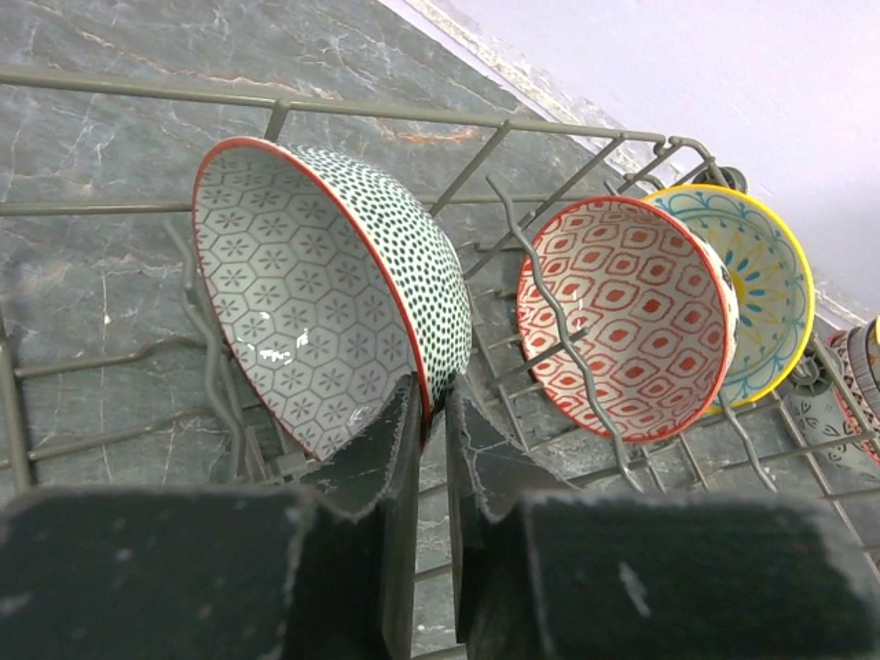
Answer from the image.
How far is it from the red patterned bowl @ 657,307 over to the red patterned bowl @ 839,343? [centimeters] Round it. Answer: 20
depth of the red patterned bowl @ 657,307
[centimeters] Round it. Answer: 28
